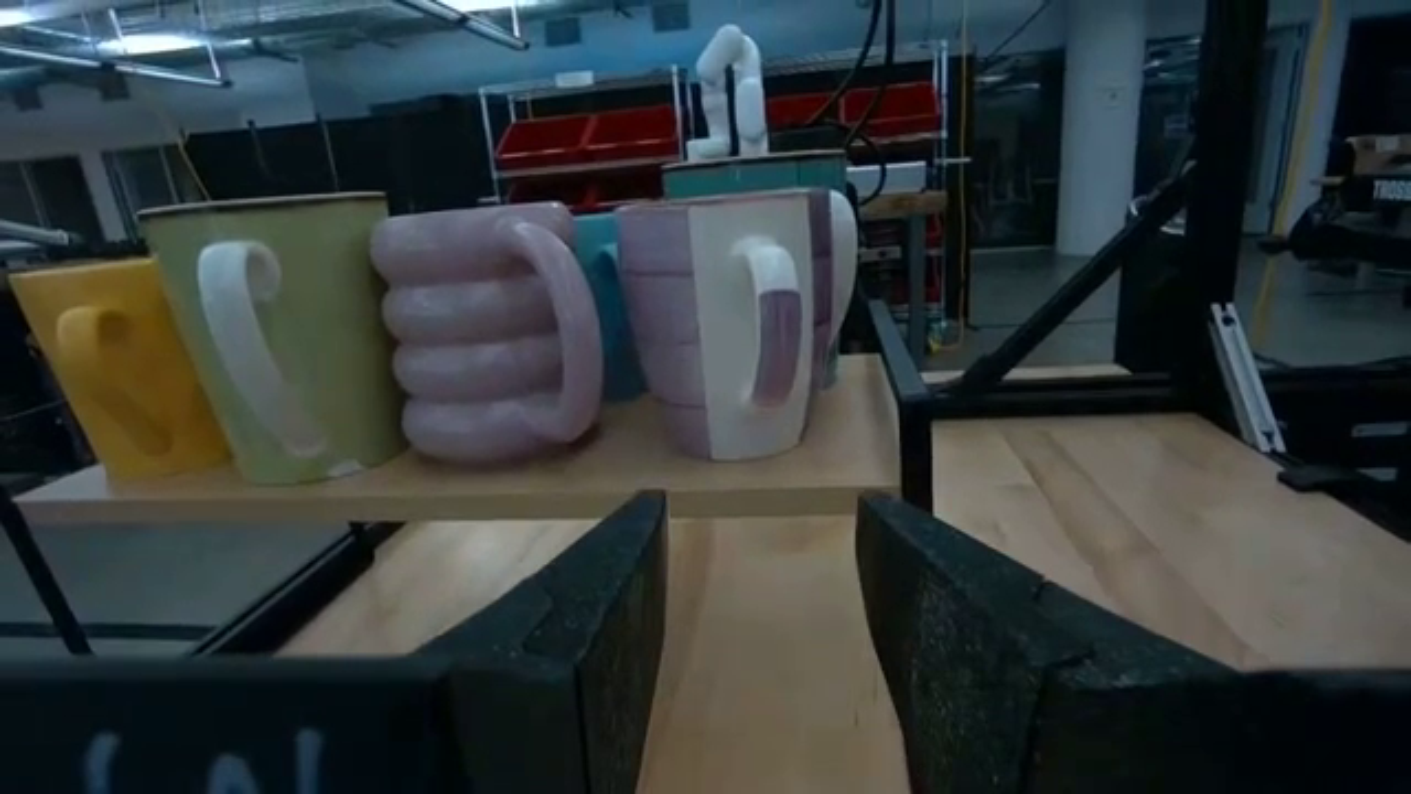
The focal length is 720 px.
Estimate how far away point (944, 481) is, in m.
0.597
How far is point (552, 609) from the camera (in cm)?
6.8
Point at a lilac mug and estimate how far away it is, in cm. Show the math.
Position in the image: (488, 305)
Edge pixels: (471, 209), (516, 457)
Apparent span = √((516 − 471)² + (457 − 209)²) = 252 px
Physical span ≈ 10.0 cm
Distance from the camera = focal length × physical span / apparent span = 720 × 10.0 / 252 = 28.6 cm
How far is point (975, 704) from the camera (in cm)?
7.2
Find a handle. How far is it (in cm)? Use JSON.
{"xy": [237, 265], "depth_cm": 25.3}
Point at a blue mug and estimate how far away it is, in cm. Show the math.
Position in the image: (596, 228)
Edge pixels: (591, 214), (623, 399)
Apparent span = √((623 − 591)² + (399 − 214)²) = 188 px
Physical span ≈ 9.6 cm
Distance from the camera = focal length × physical span / apparent span = 720 × 9.6 / 188 = 36.8 cm
